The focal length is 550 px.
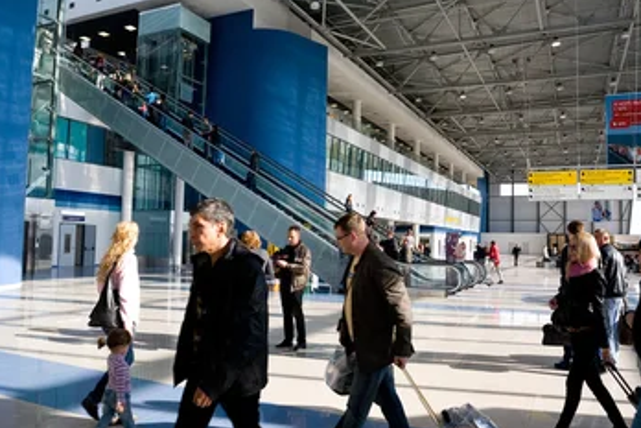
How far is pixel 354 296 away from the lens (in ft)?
11.0

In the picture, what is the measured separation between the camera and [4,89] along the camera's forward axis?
12607mm

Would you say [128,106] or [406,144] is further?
[406,144]

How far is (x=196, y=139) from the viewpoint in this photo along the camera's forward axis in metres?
17.2

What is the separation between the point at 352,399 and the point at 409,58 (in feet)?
84.7

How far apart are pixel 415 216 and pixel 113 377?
1335 inches

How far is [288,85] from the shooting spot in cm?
2136

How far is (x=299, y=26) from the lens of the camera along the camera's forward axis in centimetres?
2301

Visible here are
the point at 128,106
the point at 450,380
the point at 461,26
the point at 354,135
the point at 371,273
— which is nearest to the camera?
the point at 371,273

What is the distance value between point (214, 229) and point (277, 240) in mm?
11831

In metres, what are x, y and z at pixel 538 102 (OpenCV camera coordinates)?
(13.52, -6.92, 34.06)

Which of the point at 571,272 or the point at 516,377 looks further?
the point at 516,377

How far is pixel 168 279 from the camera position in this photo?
57.0ft

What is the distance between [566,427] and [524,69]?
27.0 metres

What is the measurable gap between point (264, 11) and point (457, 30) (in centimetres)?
799

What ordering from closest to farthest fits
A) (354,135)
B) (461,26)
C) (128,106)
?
(128,106) → (461,26) → (354,135)

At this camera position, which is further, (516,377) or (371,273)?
(516,377)

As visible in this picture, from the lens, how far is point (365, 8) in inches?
879

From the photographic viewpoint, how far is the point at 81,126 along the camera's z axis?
2293cm

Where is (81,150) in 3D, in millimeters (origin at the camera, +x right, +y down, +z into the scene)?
(-9921, -2656, 22970)

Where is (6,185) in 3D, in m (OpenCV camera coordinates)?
(-7.18, -0.66, 12.65)

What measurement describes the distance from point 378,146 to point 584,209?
36747mm

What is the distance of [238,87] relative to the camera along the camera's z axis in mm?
21196
